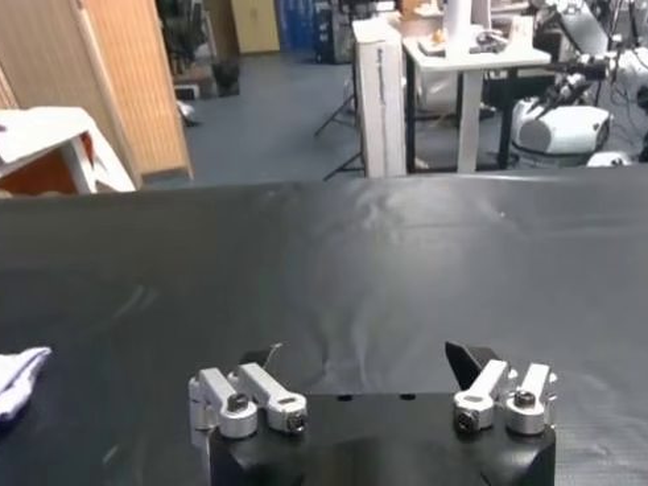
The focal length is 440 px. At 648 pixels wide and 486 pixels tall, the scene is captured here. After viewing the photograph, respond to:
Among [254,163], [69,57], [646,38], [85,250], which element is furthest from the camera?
[254,163]

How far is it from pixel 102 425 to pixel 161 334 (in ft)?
0.28

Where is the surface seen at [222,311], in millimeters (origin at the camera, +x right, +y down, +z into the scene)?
(-88, 59, 381)

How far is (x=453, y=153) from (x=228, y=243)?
2534 millimetres

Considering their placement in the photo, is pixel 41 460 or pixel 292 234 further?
pixel 292 234

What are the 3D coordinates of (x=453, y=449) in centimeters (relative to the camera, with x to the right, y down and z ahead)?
(4.1, 6.5, 13.3)

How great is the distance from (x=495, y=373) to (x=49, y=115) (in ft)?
4.23

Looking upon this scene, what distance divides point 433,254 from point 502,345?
128 millimetres

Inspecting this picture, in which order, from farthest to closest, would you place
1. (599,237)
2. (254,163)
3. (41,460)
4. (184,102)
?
1. (184,102)
2. (254,163)
3. (599,237)
4. (41,460)

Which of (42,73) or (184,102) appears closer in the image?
(42,73)

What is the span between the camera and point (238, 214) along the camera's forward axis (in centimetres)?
53.5

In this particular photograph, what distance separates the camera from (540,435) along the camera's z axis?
0.14 meters

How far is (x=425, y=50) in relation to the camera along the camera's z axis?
1307 millimetres

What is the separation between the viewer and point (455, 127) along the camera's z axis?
3193 mm

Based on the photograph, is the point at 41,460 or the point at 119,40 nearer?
the point at 41,460

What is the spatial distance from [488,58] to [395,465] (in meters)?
1.28

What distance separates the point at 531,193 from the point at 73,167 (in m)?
1.18

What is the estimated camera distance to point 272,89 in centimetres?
485.7

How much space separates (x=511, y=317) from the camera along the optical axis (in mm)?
333

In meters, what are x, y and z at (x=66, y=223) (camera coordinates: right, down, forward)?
(-0.324, -0.024, 0.563)

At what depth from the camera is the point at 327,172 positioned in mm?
2685

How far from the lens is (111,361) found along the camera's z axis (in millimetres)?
342

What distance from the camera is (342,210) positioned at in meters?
0.51
